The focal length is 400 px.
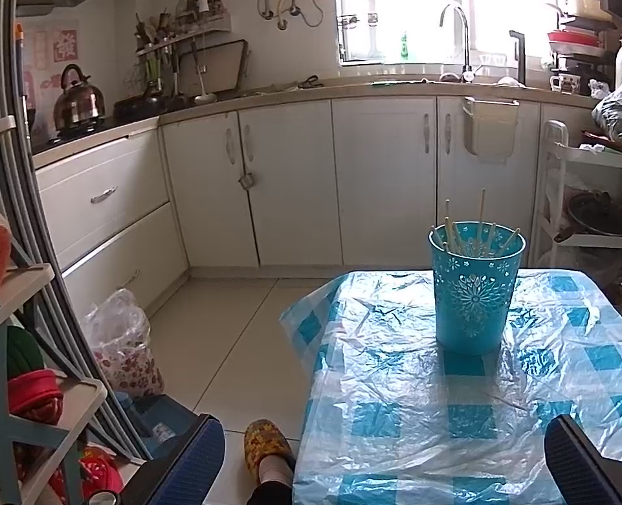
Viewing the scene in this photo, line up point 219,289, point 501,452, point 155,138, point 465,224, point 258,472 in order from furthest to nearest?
point 219,289 → point 155,138 → point 258,472 → point 465,224 → point 501,452

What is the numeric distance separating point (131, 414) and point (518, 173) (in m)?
1.428

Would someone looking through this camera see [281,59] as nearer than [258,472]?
No

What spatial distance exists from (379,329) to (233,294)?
3.893ft

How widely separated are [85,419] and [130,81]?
2092mm

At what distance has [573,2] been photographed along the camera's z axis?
1.226 meters

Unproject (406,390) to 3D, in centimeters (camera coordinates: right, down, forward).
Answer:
(11.9, 17.5, 47.7)

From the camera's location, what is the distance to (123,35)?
184.1 cm

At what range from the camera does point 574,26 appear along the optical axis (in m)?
1.285

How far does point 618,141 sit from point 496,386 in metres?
0.996

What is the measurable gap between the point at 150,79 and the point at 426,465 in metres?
2.178

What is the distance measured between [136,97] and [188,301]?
961mm

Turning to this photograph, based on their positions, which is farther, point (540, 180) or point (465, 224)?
point (540, 180)

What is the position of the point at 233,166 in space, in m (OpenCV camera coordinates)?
(-0.323, -0.352, 1.590)

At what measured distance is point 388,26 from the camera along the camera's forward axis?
5.756ft

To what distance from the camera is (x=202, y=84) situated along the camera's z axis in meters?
1.887

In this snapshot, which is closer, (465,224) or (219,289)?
(465,224)

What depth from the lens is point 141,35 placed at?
1827 millimetres

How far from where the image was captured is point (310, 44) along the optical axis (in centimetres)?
183.3

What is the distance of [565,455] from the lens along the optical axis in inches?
3.20

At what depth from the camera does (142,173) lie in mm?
1512

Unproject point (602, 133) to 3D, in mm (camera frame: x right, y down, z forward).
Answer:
(963, -455, 1059)

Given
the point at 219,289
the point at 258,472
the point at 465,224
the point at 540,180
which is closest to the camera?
the point at 465,224
